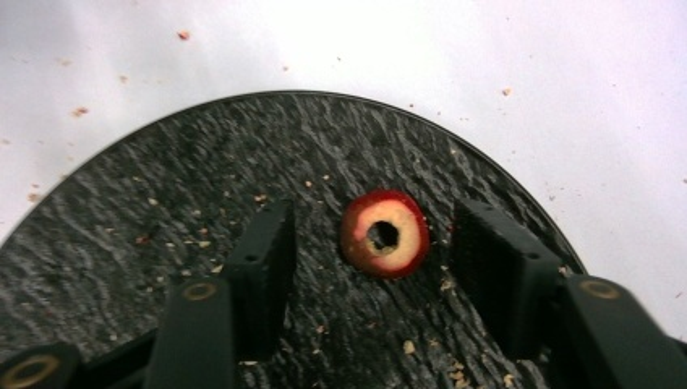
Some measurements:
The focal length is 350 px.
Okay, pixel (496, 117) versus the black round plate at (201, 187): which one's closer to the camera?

Going with the black round plate at (201, 187).

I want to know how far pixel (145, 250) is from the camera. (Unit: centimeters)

It's roughly 12.2 centimeters from the lens.

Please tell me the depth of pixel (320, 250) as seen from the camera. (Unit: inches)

About 5.0 inches from the camera.

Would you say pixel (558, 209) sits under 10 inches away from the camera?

yes

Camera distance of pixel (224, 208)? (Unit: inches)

Around 5.0 inches.

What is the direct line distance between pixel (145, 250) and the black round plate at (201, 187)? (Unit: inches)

About 1.1 inches apart.

